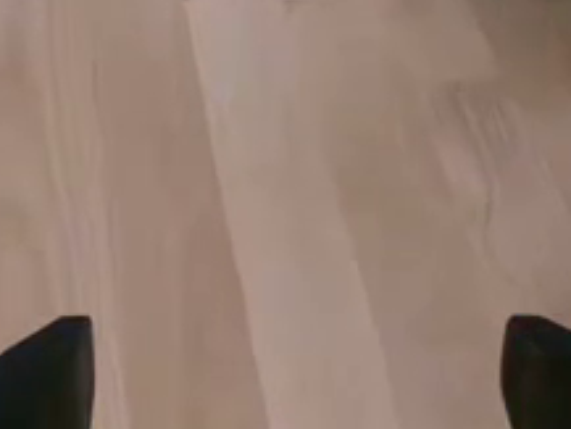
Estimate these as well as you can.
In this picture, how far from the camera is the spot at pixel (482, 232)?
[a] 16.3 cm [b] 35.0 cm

[b] 35.0 cm

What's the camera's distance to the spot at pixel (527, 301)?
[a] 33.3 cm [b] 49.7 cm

[a] 33.3 cm

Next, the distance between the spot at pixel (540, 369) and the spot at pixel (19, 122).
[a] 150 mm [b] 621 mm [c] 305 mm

[c] 305 mm

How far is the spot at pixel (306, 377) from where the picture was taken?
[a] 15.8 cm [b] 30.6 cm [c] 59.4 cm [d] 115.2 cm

[b] 30.6 cm

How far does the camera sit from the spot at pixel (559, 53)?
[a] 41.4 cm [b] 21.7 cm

[a] 41.4 cm

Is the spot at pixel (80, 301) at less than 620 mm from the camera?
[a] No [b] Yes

[b] Yes

